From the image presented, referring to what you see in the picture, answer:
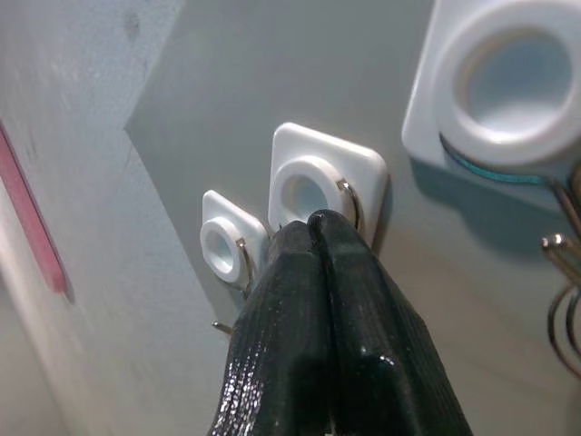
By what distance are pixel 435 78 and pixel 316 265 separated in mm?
45

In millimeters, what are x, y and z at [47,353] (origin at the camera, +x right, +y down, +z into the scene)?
(-574, 329, 865)

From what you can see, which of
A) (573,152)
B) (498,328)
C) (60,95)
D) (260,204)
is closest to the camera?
(573,152)

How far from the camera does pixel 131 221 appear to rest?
0.254m

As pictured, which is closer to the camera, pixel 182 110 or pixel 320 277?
pixel 320 277

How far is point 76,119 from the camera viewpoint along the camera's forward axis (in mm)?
270

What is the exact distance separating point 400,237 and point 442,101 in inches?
1.57

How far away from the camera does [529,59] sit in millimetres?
63

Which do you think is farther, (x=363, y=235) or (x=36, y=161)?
(x=36, y=161)

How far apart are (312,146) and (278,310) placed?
6.2 centimetres

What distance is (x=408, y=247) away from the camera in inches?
3.94

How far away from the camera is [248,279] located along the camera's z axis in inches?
6.17

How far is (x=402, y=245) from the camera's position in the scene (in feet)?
0.333

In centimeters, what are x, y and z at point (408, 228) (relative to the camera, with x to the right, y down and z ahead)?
(3.1, 0.4, 9.8)

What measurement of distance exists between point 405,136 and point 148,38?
137 millimetres

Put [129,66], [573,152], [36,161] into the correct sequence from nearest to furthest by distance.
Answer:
[573,152]
[129,66]
[36,161]

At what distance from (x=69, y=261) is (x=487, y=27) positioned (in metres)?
0.486

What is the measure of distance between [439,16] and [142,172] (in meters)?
0.186

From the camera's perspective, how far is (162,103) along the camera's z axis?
172 mm

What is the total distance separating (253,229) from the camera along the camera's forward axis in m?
0.144

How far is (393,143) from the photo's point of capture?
0.308 feet

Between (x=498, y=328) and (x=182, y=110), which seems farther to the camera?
(x=182, y=110)

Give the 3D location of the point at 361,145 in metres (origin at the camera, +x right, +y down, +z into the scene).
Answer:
(0.020, -0.019, 0.101)
